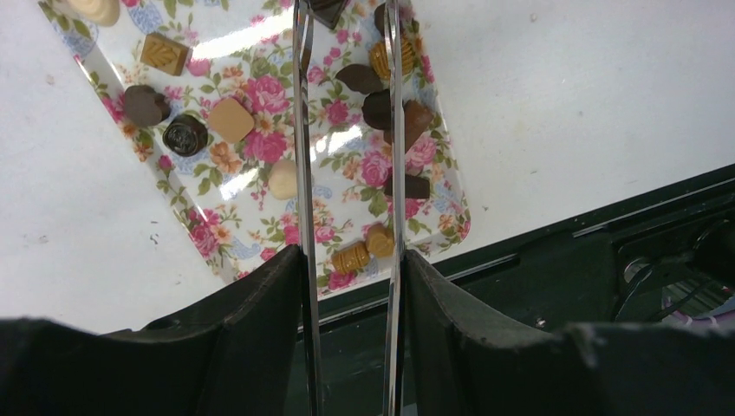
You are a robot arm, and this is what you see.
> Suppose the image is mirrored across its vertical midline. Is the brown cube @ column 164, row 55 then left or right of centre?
Right
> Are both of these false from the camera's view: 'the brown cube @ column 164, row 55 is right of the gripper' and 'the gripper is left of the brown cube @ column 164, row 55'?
Yes
